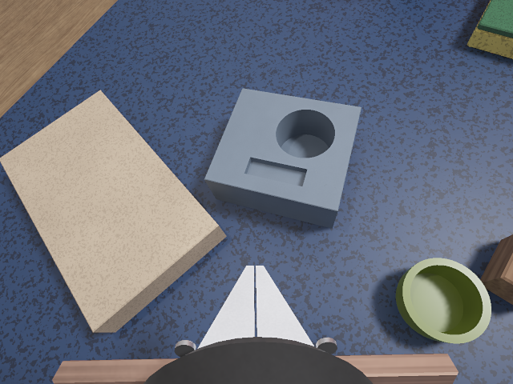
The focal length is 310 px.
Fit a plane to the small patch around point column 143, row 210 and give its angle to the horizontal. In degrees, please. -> approximately 0 degrees
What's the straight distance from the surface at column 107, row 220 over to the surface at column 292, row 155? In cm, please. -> approximately 16.2 centimetres
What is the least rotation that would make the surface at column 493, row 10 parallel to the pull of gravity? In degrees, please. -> approximately 90 degrees
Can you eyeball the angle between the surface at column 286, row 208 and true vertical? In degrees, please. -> approximately 0 degrees
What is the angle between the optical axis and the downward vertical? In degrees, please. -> approximately 26 degrees
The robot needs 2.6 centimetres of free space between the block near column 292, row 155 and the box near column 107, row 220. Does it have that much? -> no
